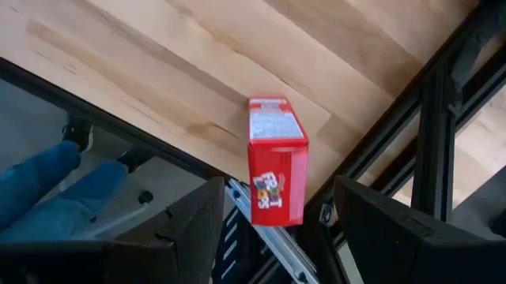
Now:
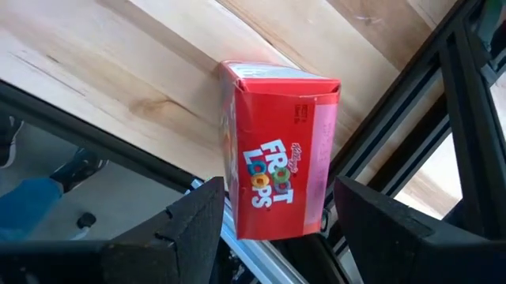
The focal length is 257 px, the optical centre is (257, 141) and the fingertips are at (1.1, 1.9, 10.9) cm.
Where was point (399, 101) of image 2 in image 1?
[390, 125]
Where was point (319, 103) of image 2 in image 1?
[294, 154]
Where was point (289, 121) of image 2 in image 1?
[277, 162]
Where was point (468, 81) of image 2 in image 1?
[435, 116]
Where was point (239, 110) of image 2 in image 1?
[250, 155]
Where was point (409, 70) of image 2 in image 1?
[401, 98]
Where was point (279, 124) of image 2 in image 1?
[271, 164]
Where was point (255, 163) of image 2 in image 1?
[259, 184]
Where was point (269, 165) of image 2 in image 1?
[266, 185]
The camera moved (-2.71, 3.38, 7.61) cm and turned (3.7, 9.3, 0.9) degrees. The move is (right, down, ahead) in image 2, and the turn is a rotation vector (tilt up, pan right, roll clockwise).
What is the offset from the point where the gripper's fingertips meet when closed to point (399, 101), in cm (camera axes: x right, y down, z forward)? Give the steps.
Same point in image 1: (390, 125)
Lens distortion: small
Without the rotation = (390, 125) rotated by (-3.7, -9.3, -0.9) degrees = (340, 141)
Shift in x = 340 - 399 = -59 px
Pixels from centre = 340 - 257 = 83 px
Depth = (focal length · move right - pixels from centre · move ahead) / shift = (257 · (-2.71) - 83 · 7.61) / (-59) = (-696.47 - 631.63) / (-59) = -1328.1 / (-59) = 22.5 cm
Right of the camera = (x - centre x) · depth / focal length = (399 - 257) · 22.5 / 257 = 12.4 cm
Down from the camera = (y - centre y) · depth / focal length = (101 - 141) · 22.5 / 257 = -3.5 cm
Offset = (right, down, depth) - fingertips = (12.4, -3.5, 22.5) - (1.1, 1.9, 10.9) = (11.3, -5.4, 11.6) cm
If I closed now, would that point be between the fingertips? no
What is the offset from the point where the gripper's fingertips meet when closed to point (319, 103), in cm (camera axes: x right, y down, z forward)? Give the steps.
Same point in image 1: (294, 154)
Lens distortion: small
Without the rotation = (294, 154) rotated by (-3.7, -9.3, -0.9) degrees = (252, 170)
Shift in x = 252 - 319 = -67 px
Pixels from centre = 252 - 257 = -5 px
Depth = (focal length · move right - pixels from centre · move ahead) / shift = (257 · (-2.71) - (-5) · 7.61) / (-67) = (-696.47 - (-38.05)) / (-67) = -658.42 / (-67) = 9.8 cm
Right of the camera = (x - centre x) · depth / focal length = (319 - 257) · 9.8 / 257 = 2.4 cm
Down from the camera = (y - centre y) · depth / focal length = (103 - 141) · 9.8 / 257 = -1.4 cm
Offset = (right, down, depth) - fingertips = (2.4, -1.4, 9.8) - (1.1, 1.9, 10.9) = (1.3, -3.3, -1.1) cm
If I closed now, would that point be between the fingertips? no
